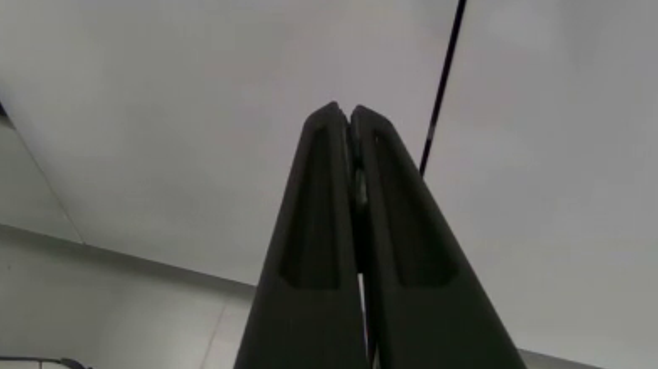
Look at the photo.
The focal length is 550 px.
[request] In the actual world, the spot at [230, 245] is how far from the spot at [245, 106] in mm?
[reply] 245
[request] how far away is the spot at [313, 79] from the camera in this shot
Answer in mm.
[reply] 386
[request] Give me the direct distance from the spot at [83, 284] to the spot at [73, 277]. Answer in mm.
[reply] 20
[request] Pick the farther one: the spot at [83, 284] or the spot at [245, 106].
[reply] spot at [83, 284]
